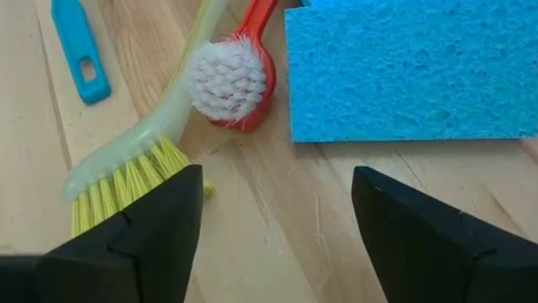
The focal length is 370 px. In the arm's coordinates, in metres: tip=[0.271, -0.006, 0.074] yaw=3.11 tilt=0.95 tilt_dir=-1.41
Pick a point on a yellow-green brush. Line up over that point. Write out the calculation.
Yellow-green brush: at (177, 104)
Where the gripper would land: (307, 245)
Error right in the picture: about -0.053 m
Error up in the picture: about 0.058 m
Picture right, in the arm's axes = (cos(yaw), sin(yaw)) = (cos(3.11), sin(3.11)) = (-1.000, 0.032)
Picture up, in the arm's axes = (-sin(yaw), cos(yaw)) = (-0.032, -1.000)
Move = error right * picture right + error up * picture up = -0.053 * (-1.000, 0.032) + 0.058 * (-0.032, -1.000) = (0.051, -0.060) m
New position = tip + move = (0.271, -0.006) + (0.051, -0.060) = (0.322, -0.066) m
Distance to move = sqrt(0.051^2 + (-0.060)^2) = 0.079 m
Already lined up (within 0.02 m)? 0.079 >= 0.02, so no
